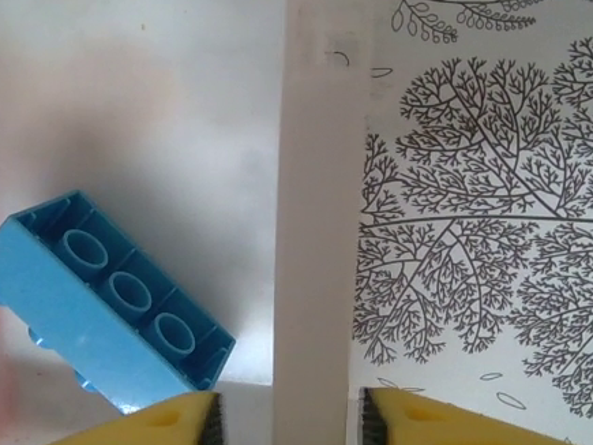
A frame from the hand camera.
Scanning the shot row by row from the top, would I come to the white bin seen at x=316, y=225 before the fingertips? yes
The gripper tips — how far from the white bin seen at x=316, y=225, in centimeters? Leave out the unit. 4.4
